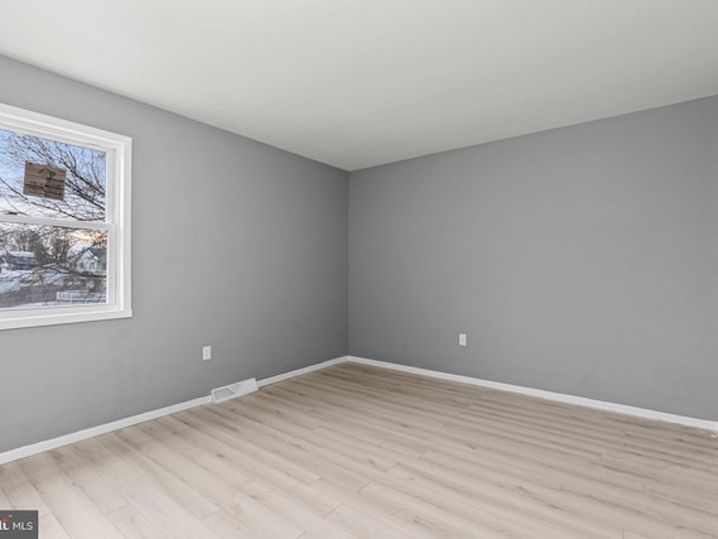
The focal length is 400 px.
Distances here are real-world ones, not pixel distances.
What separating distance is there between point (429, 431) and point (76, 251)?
284 cm

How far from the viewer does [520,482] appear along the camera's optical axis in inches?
86.9

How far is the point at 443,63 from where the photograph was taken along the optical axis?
2499 millimetres

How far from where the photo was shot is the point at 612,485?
7.18 ft

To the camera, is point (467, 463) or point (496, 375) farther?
point (496, 375)

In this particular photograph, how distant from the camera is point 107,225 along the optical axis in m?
2.91

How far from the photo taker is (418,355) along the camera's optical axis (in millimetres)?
4512

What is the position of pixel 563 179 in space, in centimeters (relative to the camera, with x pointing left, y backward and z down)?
(-182, -357, -80)

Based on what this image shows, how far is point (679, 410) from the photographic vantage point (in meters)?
3.07

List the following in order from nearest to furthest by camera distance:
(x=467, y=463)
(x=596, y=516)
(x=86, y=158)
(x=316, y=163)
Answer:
(x=596, y=516) < (x=467, y=463) < (x=86, y=158) < (x=316, y=163)

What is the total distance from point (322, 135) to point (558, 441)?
10.4 ft

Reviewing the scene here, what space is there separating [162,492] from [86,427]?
42.3 inches

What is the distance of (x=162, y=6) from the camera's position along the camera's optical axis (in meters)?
1.94

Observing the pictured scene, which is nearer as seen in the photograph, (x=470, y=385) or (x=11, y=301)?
(x=11, y=301)

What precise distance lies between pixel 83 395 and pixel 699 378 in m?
4.45

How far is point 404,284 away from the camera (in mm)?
4624

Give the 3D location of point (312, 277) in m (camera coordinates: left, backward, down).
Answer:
(0.54, -4.59, 0.09)

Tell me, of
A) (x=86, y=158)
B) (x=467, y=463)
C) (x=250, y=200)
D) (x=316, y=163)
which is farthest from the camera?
(x=316, y=163)

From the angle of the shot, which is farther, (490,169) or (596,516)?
(490,169)

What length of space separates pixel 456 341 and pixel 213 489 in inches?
110

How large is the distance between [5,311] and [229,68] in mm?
2063

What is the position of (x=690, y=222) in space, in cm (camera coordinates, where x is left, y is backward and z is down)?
(-249, -303, -35)

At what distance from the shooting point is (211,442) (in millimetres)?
2694
